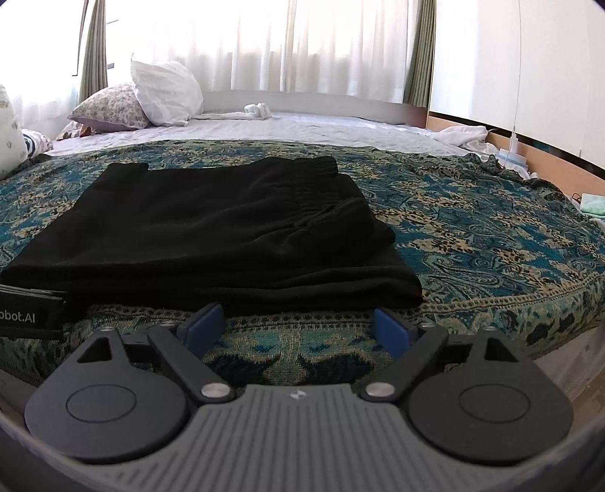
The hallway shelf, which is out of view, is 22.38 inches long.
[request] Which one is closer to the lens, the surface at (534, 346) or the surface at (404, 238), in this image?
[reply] The surface at (534, 346)
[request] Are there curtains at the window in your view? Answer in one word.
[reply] Yes
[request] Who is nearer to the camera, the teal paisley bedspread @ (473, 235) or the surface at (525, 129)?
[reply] The teal paisley bedspread @ (473, 235)
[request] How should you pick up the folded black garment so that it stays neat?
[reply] Slide one jaw under the folded layers, grip them all together gently, and lift slowly while keeping it level.
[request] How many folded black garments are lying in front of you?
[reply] Just one
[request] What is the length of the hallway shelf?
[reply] The hallway shelf is 22.38 inches long.
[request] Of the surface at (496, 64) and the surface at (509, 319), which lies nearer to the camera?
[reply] The surface at (509, 319)
